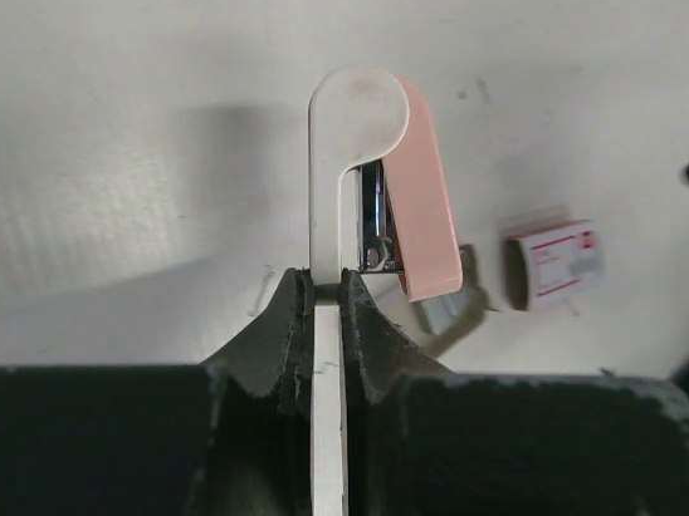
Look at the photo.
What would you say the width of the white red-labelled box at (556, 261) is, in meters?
~0.041 metres
